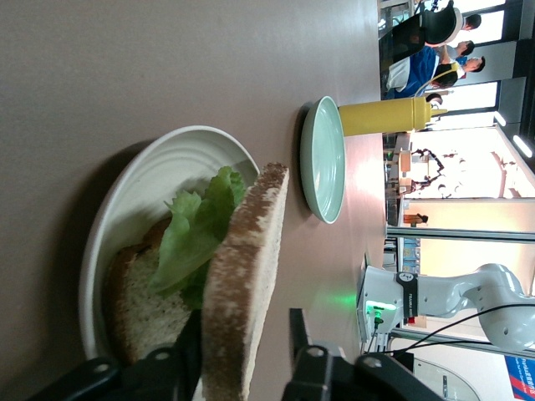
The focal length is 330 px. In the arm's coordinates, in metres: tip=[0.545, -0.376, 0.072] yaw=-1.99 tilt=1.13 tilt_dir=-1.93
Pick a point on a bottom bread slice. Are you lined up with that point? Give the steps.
Bottom bread slice: at (138, 292)
Where the gripper would land if lowered vertically: (156, 308)
Gap right in the image ≈ -0.013 m
Gap up in the image ≈ 0.014 m
Image right, in the arm's axes = (cos(yaw), sin(yaw)) = (cos(-1.99), sin(-1.99)) = (-0.407, -0.913)
Image up, in the arm's axes = (-sin(yaw), cos(yaw)) = (0.913, -0.407)
Move = gap right · image right + gap up · image up = -0.013 · (-0.407, -0.913) + 0.014 · (0.913, -0.407) = (0.018, 0.006) m
Goal = tip + move = (0.545, -0.376) + (0.018, 0.006) = (0.563, -0.370) m
Length of the move = √(0.018² + 0.006²) = 0.019 m
Lined up (within 0.02 m)? 0.019 < 0.02, so yes
